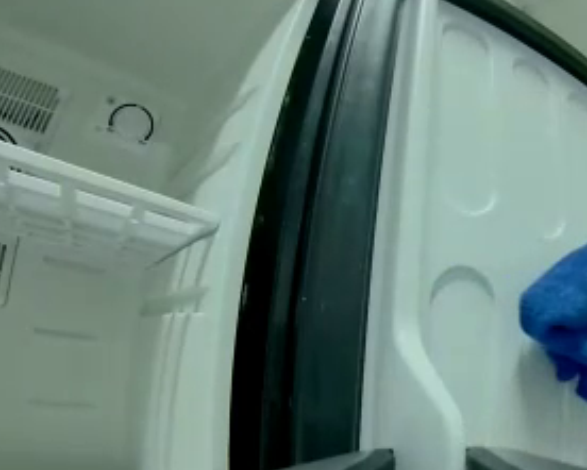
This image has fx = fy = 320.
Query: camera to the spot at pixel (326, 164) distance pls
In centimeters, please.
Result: 13.7
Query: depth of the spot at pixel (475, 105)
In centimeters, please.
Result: 17.3
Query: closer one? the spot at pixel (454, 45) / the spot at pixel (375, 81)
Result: spot at pixel (375, 81)
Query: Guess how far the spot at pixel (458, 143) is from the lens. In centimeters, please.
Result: 16.2
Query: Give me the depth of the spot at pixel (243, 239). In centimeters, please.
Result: 16.6
